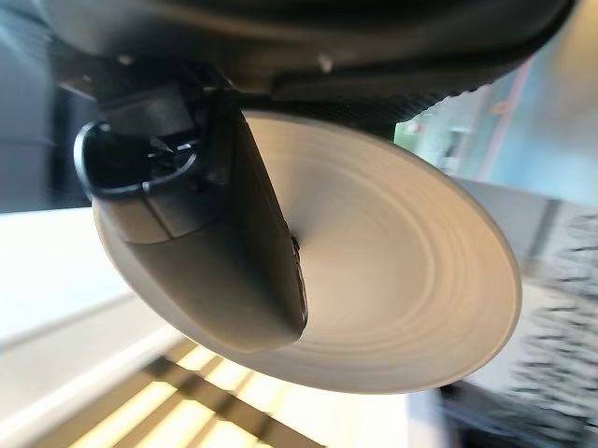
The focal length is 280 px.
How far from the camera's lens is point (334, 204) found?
117mm

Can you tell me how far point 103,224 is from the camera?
0.126m

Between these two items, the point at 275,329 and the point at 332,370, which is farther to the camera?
the point at 332,370

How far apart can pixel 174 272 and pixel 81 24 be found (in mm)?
48

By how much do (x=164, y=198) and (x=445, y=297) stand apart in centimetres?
12.4

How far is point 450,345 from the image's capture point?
0.142 meters

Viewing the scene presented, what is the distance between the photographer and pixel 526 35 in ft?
0.133

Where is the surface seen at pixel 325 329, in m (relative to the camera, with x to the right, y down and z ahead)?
(0.017, 0.060, 0.178)

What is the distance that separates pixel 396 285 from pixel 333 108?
92 millimetres

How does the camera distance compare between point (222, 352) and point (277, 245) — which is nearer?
point (277, 245)

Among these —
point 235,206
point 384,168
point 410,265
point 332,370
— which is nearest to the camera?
point 235,206

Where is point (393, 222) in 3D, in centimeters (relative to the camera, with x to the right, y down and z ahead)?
(3.8, -0.5, 11.3)

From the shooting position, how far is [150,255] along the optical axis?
63 mm

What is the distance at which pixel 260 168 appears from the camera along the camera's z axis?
6.6 centimetres

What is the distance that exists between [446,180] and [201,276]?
0.249 ft

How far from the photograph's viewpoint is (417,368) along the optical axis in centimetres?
16.2

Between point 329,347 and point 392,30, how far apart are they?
7.03 inches

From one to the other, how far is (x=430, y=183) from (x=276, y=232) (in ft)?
0.173

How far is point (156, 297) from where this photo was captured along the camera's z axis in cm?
17.7

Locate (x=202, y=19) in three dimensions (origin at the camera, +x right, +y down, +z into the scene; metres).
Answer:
(-0.014, -0.031, 0.041)

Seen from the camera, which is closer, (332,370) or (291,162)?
(291,162)

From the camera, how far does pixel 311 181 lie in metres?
0.108

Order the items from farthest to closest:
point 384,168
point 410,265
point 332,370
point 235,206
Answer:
point 332,370 → point 410,265 → point 384,168 → point 235,206
